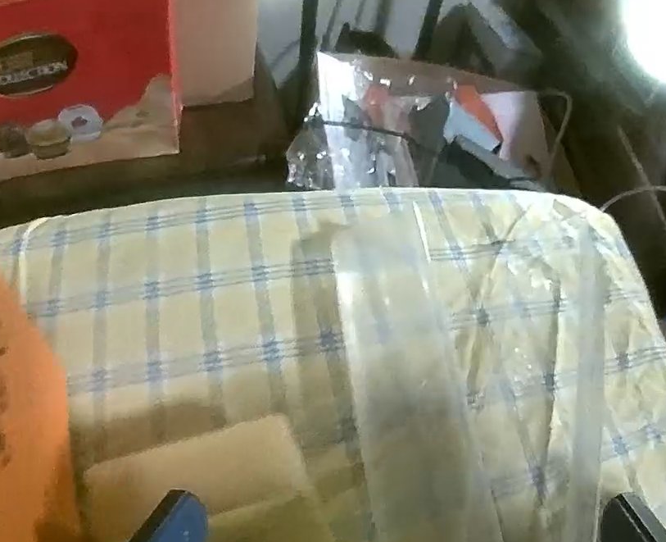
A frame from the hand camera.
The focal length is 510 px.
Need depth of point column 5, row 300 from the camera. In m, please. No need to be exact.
Estimated at 0.16 metres.
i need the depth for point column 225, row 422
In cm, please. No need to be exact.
About 22 centimetres.
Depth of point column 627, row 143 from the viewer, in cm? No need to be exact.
It's 53 centimetres away.
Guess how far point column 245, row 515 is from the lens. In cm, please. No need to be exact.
It's about 14 centimetres away.
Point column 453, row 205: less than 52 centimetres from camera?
Yes.
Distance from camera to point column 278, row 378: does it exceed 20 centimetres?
Yes.
